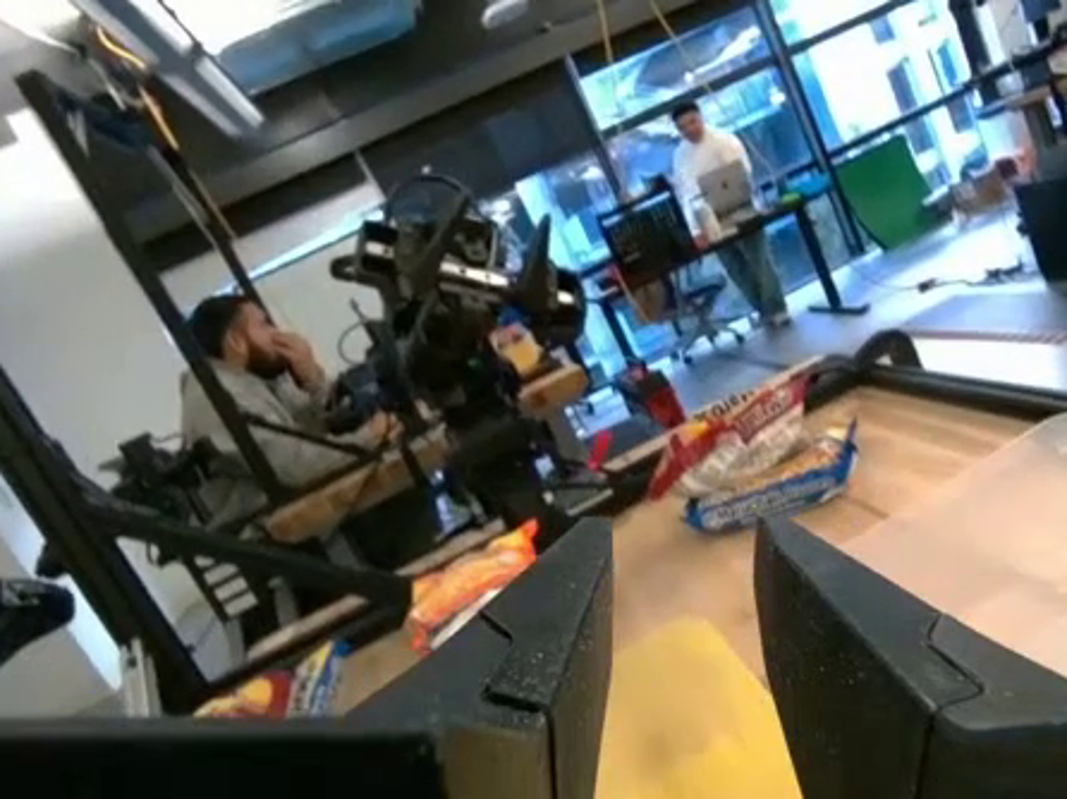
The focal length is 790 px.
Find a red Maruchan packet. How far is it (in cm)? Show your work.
Location: (745, 431)
Endpoints: (655, 472), (803, 416)
Size in pixels = sqrt((803 - 655)^2 + (472 - 416)^2) = 158 px
Actual size ≈ 12.6 cm
Depth = focal length * actual size / size in pixels = 790 * 12.6 / 158 = 63.0 cm
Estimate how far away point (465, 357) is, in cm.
65.4
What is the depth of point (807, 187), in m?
4.377
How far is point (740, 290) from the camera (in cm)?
422.9
